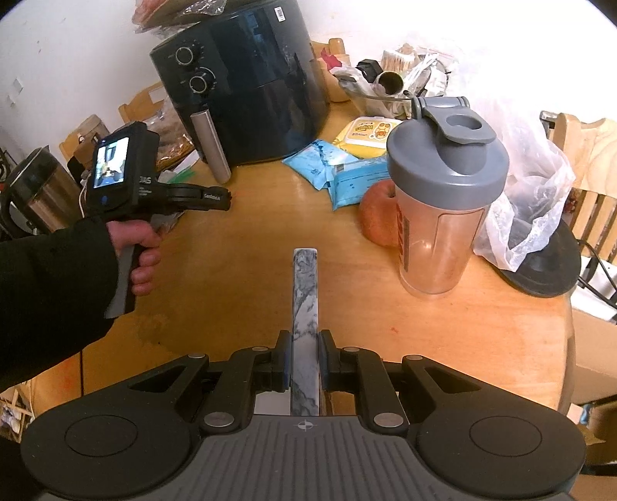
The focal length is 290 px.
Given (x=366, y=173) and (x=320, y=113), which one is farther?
(x=320, y=113)

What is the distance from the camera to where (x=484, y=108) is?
0.291m

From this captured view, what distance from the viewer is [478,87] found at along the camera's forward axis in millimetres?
298

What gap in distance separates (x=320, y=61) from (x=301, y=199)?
13.40 inches

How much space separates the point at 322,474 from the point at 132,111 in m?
1.114

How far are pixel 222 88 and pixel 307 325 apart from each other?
0.401 meters

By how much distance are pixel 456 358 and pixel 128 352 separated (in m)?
0.415

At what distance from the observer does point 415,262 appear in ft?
0.814

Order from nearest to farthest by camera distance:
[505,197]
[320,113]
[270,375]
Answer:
[270,375], [505,197], [320,113]

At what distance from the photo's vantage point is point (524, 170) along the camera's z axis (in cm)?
27.8

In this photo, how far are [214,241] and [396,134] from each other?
31.5 cm

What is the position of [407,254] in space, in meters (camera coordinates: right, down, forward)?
(0.092, -0.012, 0.250)

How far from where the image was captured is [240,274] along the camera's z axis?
371 millimetres

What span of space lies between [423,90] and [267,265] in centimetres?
37.0

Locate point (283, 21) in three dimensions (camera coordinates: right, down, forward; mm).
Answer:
(-34, -377, 322)

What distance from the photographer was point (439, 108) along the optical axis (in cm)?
15.0

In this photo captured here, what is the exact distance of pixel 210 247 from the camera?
16.21 inches

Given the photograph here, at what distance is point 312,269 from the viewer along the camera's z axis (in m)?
0.154

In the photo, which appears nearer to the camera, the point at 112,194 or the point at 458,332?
the point at 112,194

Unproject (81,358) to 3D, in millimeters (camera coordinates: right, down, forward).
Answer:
(-375, 152, 359)

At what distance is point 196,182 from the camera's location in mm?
526

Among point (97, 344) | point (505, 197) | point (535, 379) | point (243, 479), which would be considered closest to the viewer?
point (243, 479)

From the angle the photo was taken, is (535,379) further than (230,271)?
No
